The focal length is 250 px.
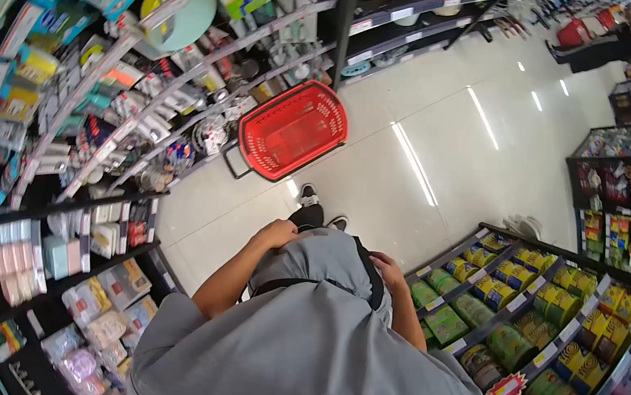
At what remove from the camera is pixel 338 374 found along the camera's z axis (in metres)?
0.189

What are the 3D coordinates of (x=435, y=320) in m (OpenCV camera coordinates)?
(0.520, 0.532, 0.911)

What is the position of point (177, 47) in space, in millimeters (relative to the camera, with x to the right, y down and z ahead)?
(-357, -391, 499)

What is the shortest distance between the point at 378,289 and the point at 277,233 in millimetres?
249

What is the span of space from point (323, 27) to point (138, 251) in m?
1.521

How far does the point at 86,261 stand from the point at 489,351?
63.94 inches

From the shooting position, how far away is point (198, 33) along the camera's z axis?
47.8 centimetres

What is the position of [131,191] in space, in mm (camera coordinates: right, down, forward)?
(-943, -28, 1046)

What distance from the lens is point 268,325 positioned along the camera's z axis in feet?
0.811

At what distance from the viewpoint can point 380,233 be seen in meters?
1.559

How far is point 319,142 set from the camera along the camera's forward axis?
1371 mm

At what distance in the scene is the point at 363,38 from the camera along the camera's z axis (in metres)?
1.046

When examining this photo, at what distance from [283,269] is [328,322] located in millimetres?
231

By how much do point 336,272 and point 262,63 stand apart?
111.8 cm

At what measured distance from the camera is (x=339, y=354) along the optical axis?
0.220m

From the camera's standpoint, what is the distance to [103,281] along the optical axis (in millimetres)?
852

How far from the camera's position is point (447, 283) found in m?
1.093
